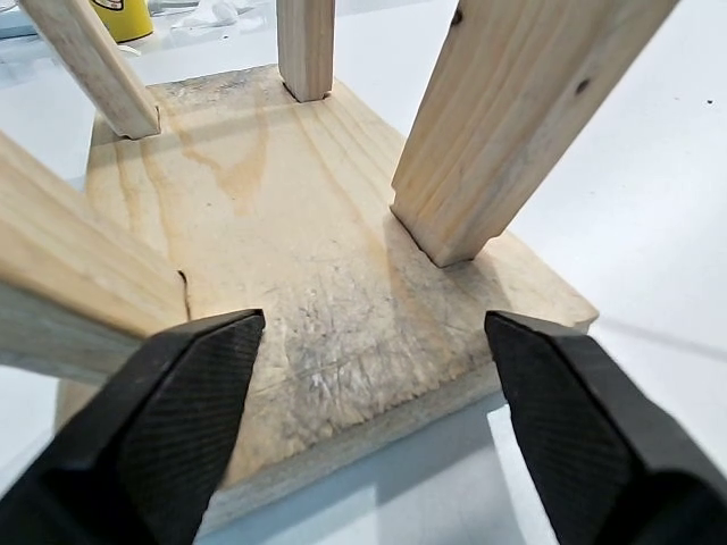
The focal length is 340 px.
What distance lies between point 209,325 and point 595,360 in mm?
78

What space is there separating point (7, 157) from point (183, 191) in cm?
8.6

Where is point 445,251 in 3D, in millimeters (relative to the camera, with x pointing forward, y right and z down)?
(120, 26, -16)

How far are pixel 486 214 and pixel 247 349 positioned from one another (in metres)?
0.080

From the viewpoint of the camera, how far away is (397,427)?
10.4 cm

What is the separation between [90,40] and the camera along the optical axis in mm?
153

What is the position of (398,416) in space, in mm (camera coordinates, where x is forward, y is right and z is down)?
(98, 8, 34)

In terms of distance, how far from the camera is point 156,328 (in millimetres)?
84

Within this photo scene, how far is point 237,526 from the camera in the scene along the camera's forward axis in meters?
0.099

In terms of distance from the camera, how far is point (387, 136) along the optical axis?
178 mm

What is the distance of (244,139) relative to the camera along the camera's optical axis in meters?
0.174

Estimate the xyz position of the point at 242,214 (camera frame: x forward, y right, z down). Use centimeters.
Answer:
(13.6, -5.1, -3.3)

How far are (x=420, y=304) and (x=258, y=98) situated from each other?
17.1 centimetres

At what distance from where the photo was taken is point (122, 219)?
0.442ft

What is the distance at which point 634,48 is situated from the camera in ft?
0.237

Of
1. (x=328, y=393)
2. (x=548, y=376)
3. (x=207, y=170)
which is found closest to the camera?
(x=548, y=376)

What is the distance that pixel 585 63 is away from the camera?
0.237 feet

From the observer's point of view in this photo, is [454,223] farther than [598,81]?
Yes

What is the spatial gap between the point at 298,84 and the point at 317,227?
0.125m

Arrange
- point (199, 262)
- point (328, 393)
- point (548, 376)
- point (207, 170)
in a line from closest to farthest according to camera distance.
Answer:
point (548, 376) < point (328, 393) < point (199, 262) < point (207, 170)

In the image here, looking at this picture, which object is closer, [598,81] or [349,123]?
[598,81]

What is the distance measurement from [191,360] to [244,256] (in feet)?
0.206

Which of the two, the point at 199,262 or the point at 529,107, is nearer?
the point at 529,107
